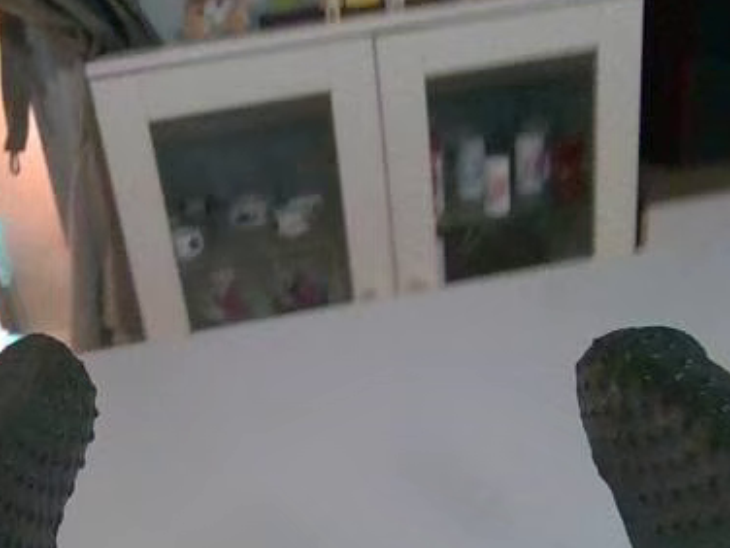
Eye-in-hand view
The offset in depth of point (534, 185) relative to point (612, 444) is forty-one inches.
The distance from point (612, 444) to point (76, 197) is forty-six inches.
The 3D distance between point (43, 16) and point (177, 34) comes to seven inches.
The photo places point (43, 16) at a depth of forty-three inches.
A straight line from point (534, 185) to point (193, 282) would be nineteen inches long.
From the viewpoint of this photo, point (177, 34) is forty-six inches away.
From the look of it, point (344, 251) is forty-two inches from the camera.
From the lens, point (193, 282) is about forty inches away.
